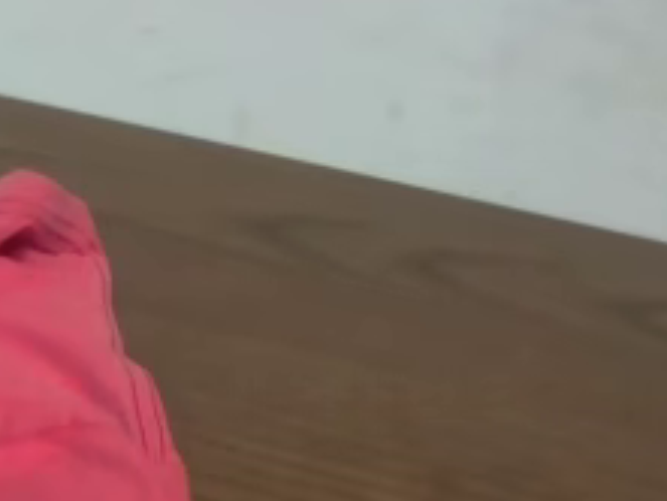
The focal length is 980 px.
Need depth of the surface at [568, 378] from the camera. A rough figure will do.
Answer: ~466 mm
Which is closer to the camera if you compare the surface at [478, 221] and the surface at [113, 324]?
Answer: the surface at [113, 324]
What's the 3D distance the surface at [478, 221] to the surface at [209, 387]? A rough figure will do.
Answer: ~256 mm
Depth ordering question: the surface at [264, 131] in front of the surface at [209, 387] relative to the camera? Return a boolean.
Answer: false
